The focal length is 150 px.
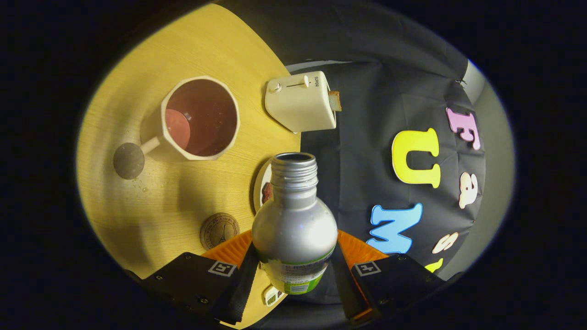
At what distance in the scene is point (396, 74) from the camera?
567mm

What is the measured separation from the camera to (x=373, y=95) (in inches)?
24.36

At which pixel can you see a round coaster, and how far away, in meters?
(219, 230), 0.216 meters

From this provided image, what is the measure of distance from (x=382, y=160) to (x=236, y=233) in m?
0.629

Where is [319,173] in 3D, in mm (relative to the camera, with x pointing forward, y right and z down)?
(666, 98, 13)

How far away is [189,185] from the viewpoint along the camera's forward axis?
17.9 cm

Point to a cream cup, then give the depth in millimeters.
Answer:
[200, 118], 148 millimeters

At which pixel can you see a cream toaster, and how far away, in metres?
(300, 102), 0.332 metres

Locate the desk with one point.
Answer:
(192, 55)

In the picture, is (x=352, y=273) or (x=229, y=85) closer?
(x=352, y=273)

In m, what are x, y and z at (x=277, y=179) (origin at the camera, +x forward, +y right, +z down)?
(0.089, -0.012, 0.006)

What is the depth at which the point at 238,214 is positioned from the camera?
0.268 meters

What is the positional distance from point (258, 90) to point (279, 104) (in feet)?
0.297

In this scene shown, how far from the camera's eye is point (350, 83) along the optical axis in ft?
2.161

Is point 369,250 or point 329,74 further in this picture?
point 329,74

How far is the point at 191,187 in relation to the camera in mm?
182

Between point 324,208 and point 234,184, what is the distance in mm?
220

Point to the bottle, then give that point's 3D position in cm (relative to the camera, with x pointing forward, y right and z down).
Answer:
(293, 229), at (8.7, -0.2, 4.2)

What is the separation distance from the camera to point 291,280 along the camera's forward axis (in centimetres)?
9.8

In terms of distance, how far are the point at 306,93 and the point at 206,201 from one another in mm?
335

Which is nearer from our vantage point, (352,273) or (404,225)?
(352,273)

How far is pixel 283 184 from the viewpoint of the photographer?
0.088m

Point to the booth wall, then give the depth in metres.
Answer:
(367, 137), 0.618 metres
